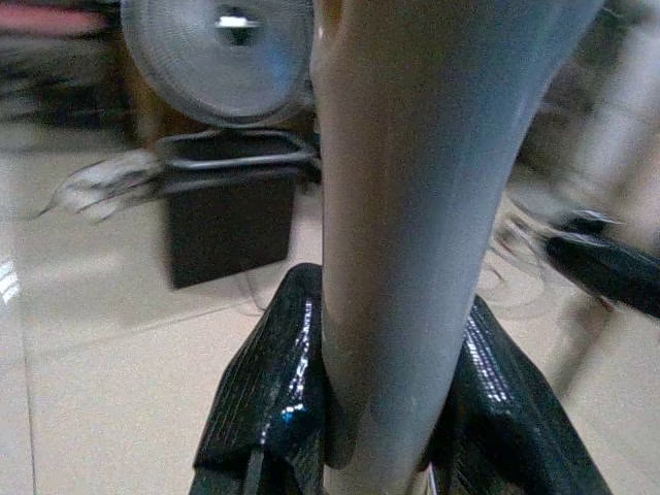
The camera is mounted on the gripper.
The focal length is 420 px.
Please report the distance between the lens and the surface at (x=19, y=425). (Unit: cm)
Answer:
About 73.7 cm
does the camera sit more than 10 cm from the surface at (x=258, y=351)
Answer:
No
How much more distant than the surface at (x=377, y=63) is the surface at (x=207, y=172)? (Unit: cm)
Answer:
About 89.7 cm
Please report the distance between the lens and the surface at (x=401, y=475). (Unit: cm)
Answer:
About 6.8 cm
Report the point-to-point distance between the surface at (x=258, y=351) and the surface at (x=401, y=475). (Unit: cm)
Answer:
About 3.1 cm
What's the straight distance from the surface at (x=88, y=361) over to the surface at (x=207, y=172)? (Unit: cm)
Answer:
About 46.3 cm
